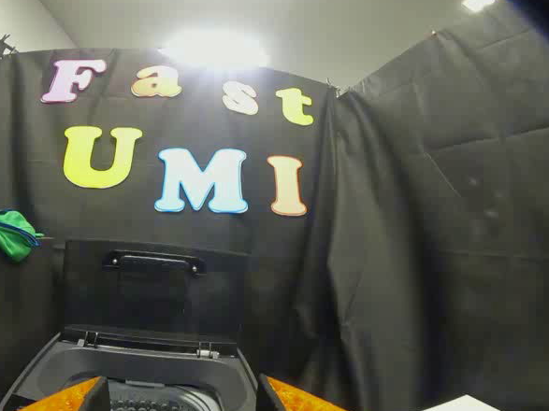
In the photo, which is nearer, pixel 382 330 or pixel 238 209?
pixel 382 330

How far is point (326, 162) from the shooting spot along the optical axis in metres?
1.39

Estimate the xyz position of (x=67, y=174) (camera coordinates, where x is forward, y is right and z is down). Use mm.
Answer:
(992, -776, -177)

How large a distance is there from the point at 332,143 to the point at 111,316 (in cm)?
124.6

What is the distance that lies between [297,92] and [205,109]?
0.53m

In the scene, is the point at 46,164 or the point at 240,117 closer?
the point at 46,164

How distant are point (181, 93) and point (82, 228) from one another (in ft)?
2.62

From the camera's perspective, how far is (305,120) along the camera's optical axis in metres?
1.46

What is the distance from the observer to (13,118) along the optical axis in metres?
0.91

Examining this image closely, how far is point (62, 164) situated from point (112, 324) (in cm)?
85.7

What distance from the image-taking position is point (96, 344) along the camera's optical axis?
0.43 m

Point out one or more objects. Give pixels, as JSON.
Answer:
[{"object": "drum", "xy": [158, 403]}]

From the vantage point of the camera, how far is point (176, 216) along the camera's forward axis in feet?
3.62

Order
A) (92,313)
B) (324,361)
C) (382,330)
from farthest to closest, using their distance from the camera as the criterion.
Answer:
(324,361) → (382,330) → (92,313)

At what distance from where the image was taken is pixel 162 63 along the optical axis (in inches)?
50.54

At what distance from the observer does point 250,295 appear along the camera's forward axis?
1.13m

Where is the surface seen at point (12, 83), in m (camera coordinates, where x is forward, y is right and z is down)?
(0.921, -1.094, -0.748)

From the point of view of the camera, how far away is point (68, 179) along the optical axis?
98.8cm
